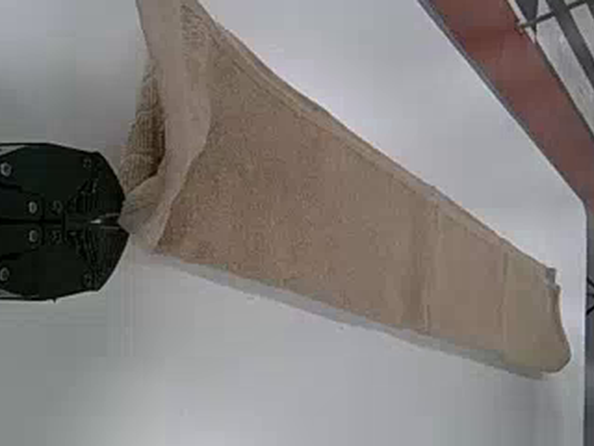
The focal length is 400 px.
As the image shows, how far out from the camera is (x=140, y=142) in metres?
0.246

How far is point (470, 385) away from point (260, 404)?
33.4 cm

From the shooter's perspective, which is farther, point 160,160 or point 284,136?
point 284,136

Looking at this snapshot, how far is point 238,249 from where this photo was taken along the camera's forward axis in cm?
29.7

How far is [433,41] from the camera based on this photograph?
545 mm

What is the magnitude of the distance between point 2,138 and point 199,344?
0.584 ft

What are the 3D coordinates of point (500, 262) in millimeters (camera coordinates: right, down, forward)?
(283, 56, 588)

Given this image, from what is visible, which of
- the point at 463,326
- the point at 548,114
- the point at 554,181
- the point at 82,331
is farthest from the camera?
the point at 548,114

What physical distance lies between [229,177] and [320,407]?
214mm

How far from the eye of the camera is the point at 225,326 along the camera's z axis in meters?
0.295

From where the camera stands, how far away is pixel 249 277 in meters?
0.306

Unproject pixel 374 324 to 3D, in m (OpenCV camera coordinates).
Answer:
(0.076, 0.101, 0.410)

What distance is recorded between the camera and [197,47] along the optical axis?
0.901 ft

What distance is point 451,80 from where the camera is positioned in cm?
56.9

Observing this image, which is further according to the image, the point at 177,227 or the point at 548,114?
the point at 548,114

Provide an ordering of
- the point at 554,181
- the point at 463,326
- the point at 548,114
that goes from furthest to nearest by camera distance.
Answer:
the point at 548,114 → the point at 554,181 → the point at 463,326

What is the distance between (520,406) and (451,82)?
47.8cm

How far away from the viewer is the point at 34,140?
21.9 centimetres

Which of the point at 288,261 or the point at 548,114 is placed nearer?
the point at 288,261

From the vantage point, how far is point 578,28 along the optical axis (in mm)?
4181

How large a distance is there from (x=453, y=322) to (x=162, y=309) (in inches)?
14.41

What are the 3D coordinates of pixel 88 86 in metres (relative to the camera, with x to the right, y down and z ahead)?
(-0.132, -0.087, 0.243)

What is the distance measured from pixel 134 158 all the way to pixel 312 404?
0.248m
